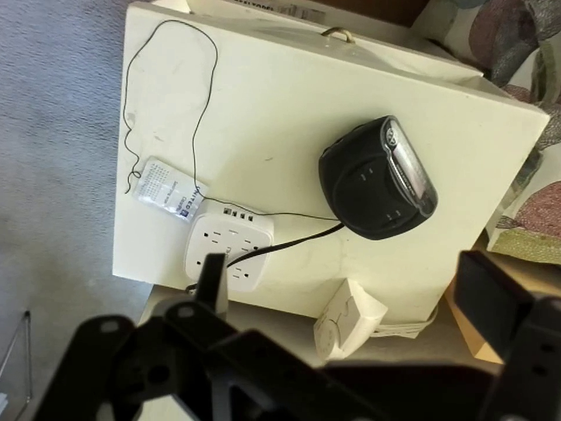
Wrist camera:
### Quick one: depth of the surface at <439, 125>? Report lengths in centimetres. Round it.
Approximately 48 cm.

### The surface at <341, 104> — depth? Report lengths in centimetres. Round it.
Approximately 47 cm.

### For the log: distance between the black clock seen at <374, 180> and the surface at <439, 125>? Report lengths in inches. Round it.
Approximately 4 in.

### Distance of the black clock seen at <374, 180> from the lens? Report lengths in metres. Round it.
Approximately 0.47 m.

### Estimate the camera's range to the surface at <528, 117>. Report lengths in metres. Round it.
Approximately 0.48 m.

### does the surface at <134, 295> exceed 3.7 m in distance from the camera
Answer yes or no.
No.

